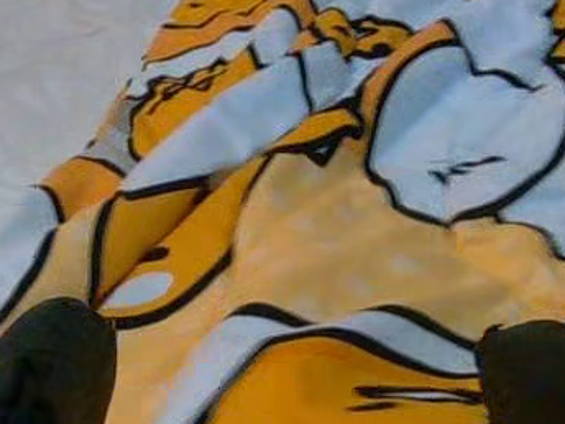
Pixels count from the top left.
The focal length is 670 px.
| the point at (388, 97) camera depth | 349mm |
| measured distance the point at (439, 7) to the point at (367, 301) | 299mm |
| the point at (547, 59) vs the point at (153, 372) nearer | the point at (153, 372) |
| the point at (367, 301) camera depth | 232mm |
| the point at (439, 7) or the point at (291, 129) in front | the point at (291, 129) |
